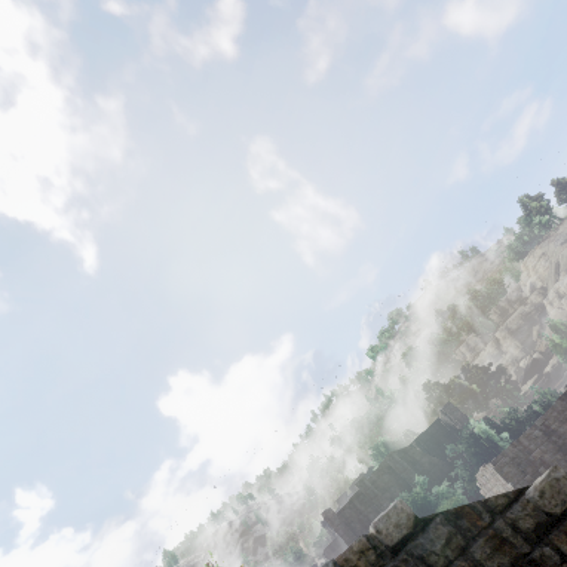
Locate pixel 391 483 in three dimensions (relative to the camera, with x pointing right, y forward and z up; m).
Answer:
(11.34, 51.81, -21.94)

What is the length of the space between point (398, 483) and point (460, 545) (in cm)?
5021

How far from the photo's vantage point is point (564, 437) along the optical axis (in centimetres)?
3218

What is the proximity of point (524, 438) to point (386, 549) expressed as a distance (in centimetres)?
3031

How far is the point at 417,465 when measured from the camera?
172 ft

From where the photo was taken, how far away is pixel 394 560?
6.09 metres

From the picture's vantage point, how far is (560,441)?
105 feet

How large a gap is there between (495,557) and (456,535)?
1.54 ft

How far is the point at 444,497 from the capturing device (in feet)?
137

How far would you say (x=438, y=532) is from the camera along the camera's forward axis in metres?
6.25

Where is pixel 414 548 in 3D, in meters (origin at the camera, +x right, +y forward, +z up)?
(1.66, 6.15, -3.46)

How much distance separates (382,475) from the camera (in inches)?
2059

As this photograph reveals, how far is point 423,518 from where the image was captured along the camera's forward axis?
635 centimetres

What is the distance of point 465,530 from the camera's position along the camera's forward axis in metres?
6.23

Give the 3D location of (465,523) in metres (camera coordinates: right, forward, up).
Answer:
(2.32, 6.28, -3.15)
